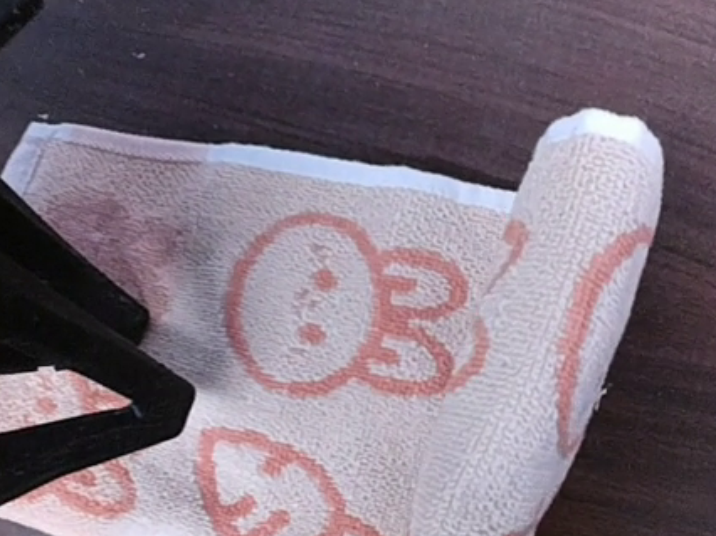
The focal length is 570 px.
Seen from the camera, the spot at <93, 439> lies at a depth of 113 mm.
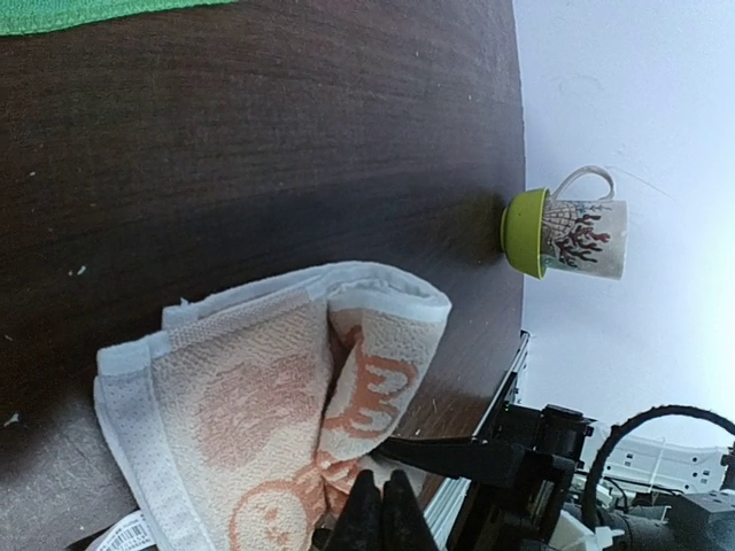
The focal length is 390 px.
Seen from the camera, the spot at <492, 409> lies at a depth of 521 mm.
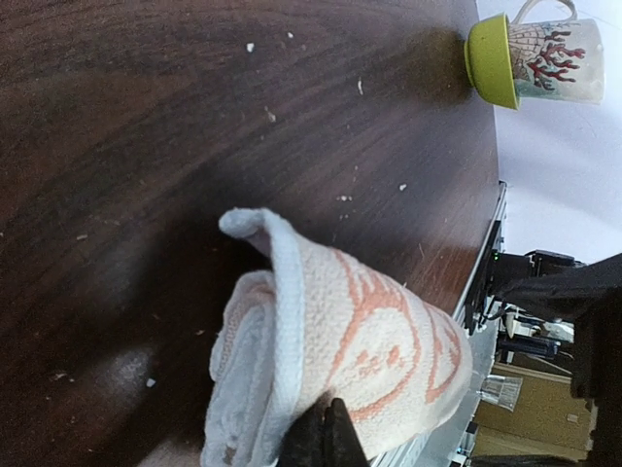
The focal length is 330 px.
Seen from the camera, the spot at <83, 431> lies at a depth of 63 mm.
